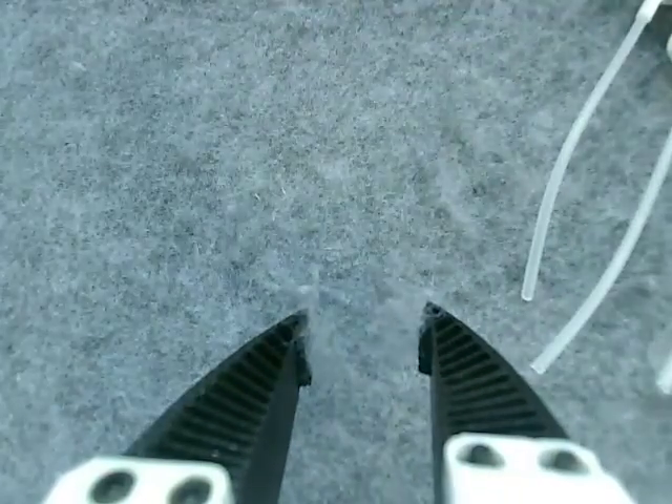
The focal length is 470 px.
- What distance separates the point at (330, 208) from the camera?
- Close to 15.6 centimetres.
- How far away from the viewer does the point at (250, 92) sit?
- About 17.1 centimetres.
- Please tell me the depth of the point at (481, 86) as seen from the camera.
- Roughly 15.3 centimetres.
- What's the depth of the point at (400, 329) in this frame?
- Estimated at 14.5 centimetres.
- Tell me the distance between the camera and the point at (197, 102).
- About 17.5 centimetres from the camera.
- Work out how far the point at (317, 445) is from the camera's viewpoint.
- That's 14.3 centimetres.
- What's the camera depth reading for the point at (421, 194)?
- The point at (421, 194) sits about 15.1 centimetres away.
